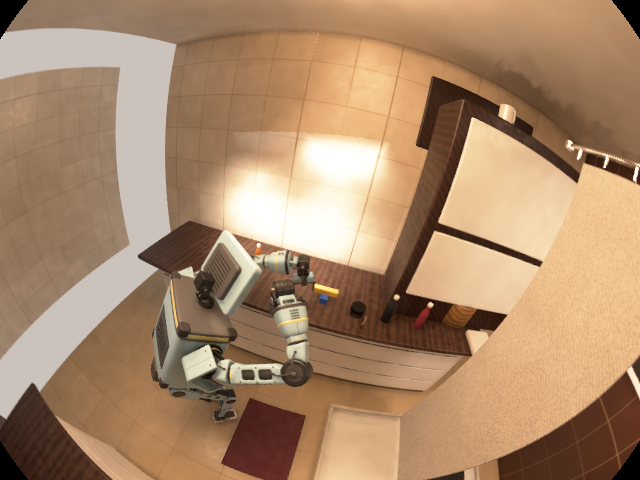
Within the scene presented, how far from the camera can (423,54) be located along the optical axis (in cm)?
107.3

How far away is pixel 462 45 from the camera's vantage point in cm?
75.0

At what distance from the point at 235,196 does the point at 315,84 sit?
1.12 metres

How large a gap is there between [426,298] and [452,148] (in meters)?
0.94

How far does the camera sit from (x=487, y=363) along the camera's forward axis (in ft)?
2.64

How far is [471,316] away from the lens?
1350 mm

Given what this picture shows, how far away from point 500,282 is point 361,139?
4.523ft

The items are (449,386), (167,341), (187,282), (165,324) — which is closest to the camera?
(167,341)

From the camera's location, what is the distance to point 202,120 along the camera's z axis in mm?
1580

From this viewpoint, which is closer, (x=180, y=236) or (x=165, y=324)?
(x=165, y=324)

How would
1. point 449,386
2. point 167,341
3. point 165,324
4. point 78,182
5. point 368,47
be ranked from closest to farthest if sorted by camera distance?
point 167,341 → point 165,324 → point 449,386 → point 368,47 → point 78,182

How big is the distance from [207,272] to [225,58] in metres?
1.68

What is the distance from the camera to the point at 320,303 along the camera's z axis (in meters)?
1.45

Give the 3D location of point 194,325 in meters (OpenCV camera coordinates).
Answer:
(-0.454, 0.309, 0.698)

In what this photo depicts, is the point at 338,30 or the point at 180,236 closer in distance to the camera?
the point at 338,30

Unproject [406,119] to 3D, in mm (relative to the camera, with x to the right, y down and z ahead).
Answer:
(590, -822, 1326)

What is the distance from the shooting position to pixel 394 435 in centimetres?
131.0

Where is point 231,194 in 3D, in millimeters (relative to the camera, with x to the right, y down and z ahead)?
(-768, -395, 1849)

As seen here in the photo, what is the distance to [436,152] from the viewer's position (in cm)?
114.4

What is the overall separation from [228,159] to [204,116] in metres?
0.46

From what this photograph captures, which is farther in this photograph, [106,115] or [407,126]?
[106,115]

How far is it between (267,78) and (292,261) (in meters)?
1.34

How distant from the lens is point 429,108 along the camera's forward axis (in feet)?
4.08
